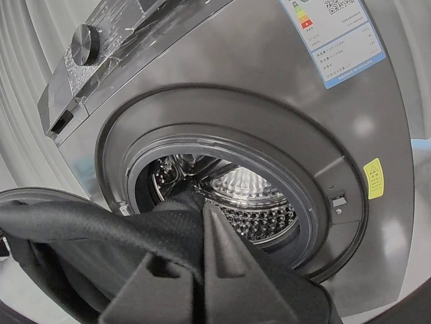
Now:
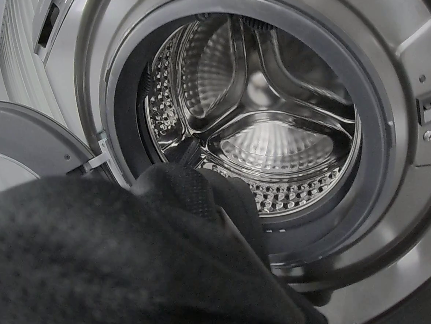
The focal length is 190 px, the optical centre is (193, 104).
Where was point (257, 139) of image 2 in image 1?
[239, 179]
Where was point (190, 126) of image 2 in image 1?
[183, 171]
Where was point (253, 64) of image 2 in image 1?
hidden
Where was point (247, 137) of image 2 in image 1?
[231, 177]
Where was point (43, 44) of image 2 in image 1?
[56, 132]
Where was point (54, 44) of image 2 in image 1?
[69, 137]
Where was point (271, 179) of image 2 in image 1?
[257, 208]
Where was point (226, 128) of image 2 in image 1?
[214, 171]
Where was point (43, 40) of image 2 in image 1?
[56, 129]
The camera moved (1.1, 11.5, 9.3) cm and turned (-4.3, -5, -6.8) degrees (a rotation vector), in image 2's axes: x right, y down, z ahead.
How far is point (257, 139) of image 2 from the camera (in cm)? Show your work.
Match in image 1: (239, 179)
Lens distortion: too large to triangulate
Depth by eye ≈ 46.8 cm
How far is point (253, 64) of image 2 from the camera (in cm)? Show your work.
Match in image 1: hidden, so can't triangulate
Depth by eye ≈ 40.5 cm
